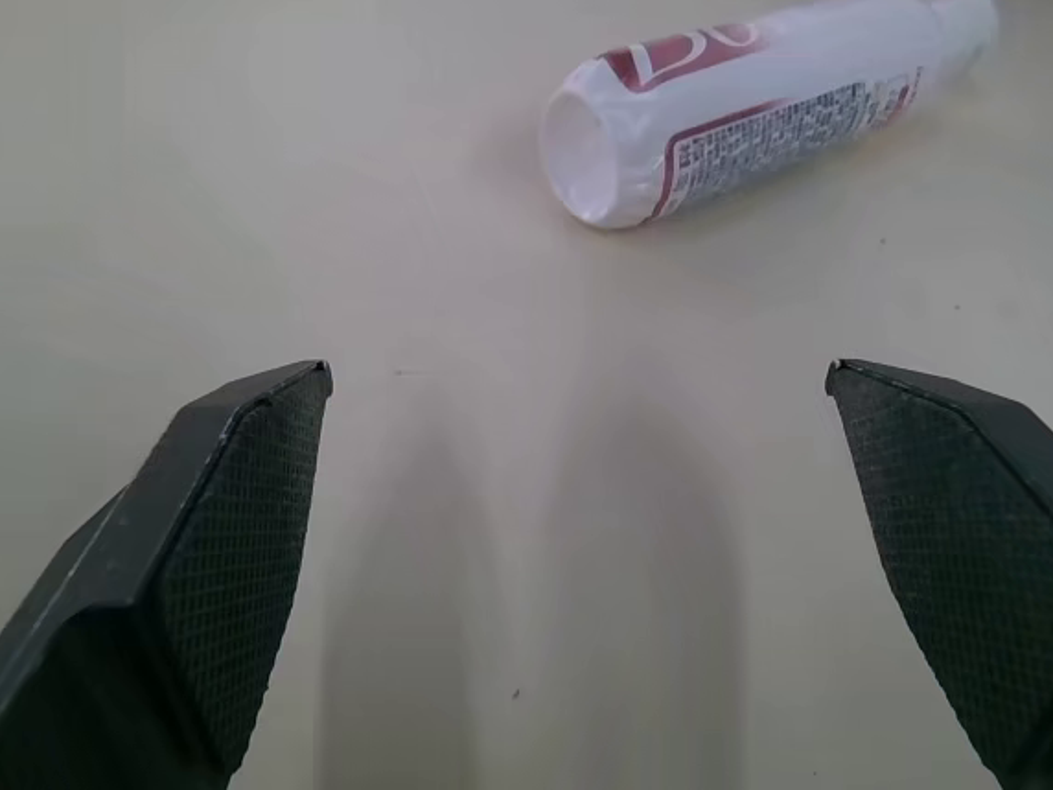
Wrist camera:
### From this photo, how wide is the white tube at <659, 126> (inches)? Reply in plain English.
The estimated width of the white tube at <659, 126> is 1.5 in.

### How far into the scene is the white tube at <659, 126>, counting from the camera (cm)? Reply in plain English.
The white tube at <659, 126> has a depth from the camera of 16.5 cm.

